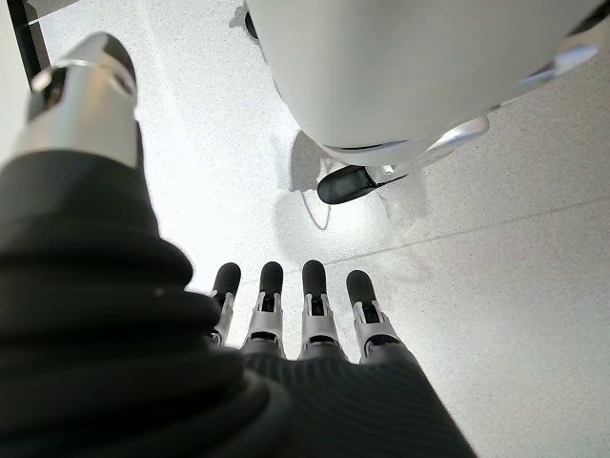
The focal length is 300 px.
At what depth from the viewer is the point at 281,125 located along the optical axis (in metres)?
0.61

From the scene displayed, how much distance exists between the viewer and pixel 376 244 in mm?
611

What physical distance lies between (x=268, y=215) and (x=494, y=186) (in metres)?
0.44

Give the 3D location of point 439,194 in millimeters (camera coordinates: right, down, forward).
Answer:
(300, -34, 590)

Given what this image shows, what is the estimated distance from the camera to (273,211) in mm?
630

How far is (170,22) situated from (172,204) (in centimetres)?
37.9

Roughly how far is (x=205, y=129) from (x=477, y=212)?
57.1 centimetres

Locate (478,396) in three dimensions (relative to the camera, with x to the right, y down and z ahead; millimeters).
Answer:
(388, 373, 617)

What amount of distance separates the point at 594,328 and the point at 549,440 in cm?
24.5

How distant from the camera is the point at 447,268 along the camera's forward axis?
23.70 inches

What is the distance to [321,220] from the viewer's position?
2.031 feet

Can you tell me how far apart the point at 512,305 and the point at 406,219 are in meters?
0.26

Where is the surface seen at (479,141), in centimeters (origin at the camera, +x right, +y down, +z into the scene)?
(36.6, -13.2, 57.7)

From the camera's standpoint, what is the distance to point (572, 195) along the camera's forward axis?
57.6 cm

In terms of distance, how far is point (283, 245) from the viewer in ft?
2.08

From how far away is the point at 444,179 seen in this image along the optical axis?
0.59m

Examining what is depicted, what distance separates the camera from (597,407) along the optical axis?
1.977 feet

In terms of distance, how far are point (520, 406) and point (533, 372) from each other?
7.5 cm
